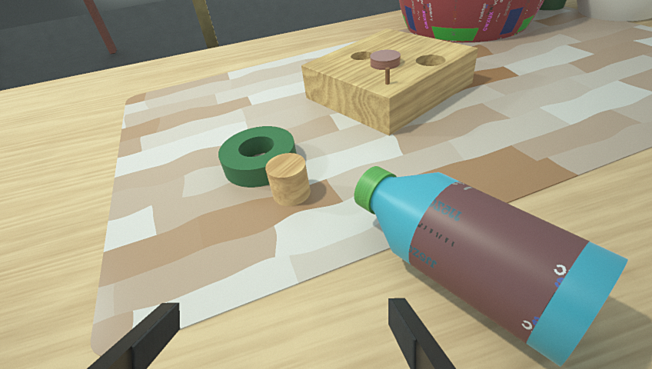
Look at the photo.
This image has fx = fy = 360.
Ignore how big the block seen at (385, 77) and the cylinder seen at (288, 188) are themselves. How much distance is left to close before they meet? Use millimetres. 98mm
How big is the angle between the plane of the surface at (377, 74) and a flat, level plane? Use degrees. 0 deg
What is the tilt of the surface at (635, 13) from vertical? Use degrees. 23 deg
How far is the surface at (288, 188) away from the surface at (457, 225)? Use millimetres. 131mm
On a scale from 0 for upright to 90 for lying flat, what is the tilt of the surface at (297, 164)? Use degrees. 90 deg
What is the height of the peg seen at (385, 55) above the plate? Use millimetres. 9mm
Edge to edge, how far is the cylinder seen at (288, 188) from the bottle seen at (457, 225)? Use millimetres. 50mm
